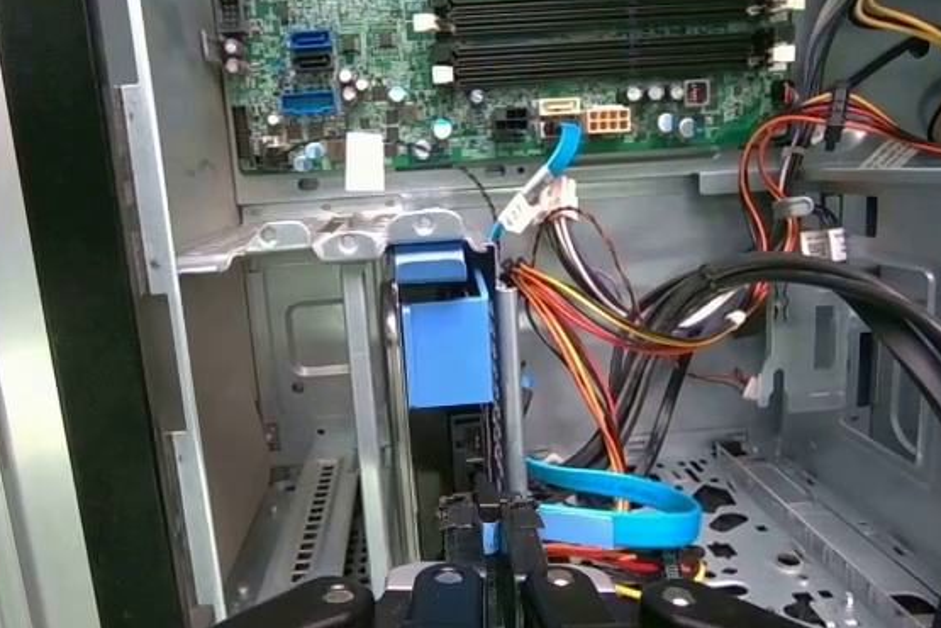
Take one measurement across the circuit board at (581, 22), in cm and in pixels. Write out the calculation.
Real size ≈ 23.8 cm
Edge pixels: (219, 22), (789, 22)
Apparent size = 789 - 219 = 570 px
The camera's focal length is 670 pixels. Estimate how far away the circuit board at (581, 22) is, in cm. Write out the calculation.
Depth = focal length · real size / apparent size = 670 · 23.8 / 570 = 28.0 cm
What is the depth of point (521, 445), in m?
0.179
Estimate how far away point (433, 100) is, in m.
0.286
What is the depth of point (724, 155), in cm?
30.5
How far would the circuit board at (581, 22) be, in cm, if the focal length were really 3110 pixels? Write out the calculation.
Depth = focal length · real size / apparent size = 3110 · 23.8 / 570 = 129.9 cm
